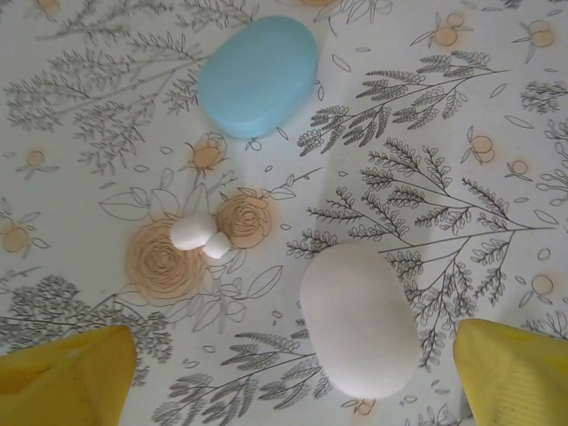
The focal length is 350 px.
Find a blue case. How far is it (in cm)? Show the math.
Pixel: (257, 75)
Opposite edges: (212, 118), (312, 33)
Size in the image = √((312 − 212)² + (118 − 33)²) = 131 px
Real size ≈ 5.9 cm
Distance = focal length × real size ÷ size in the image = 350 × 5.9 ÷ 131 = 15.8 cm
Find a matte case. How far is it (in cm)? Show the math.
Pixel: (358, 319)
Opposite edges: (332, 246), (386, 396)
Size in the image = √((386 − 332)² + (396 − 246)²) = 159 px
Real size ≈ 6.0 cm
Distance = focal length × real size ÷ size in the image = 350 × 6.0 ÷ 159 = 13.2 cm
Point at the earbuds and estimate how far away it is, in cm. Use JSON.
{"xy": [202, 235], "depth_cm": 15.4}
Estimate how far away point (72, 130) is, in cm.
18.0
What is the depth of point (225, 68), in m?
0.153
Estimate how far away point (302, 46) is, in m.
0.153
